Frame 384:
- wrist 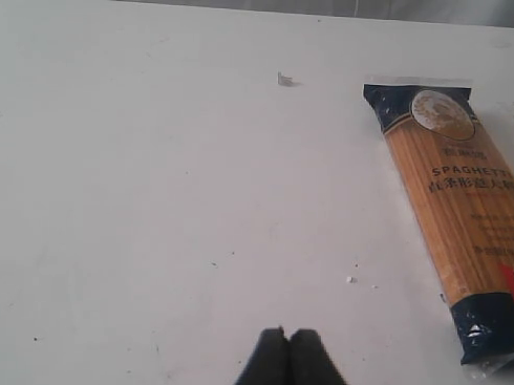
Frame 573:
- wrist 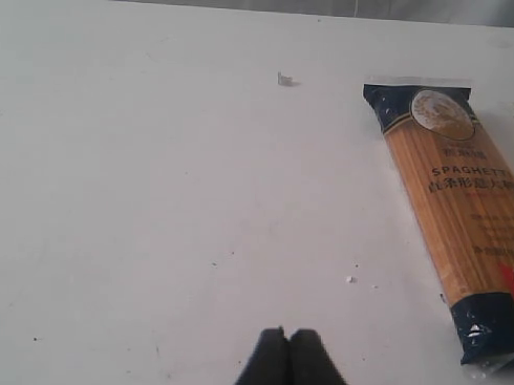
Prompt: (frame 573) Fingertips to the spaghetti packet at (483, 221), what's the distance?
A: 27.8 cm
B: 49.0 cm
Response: A: 27.8 cm

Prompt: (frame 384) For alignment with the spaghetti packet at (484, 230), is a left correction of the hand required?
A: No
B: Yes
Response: A: No

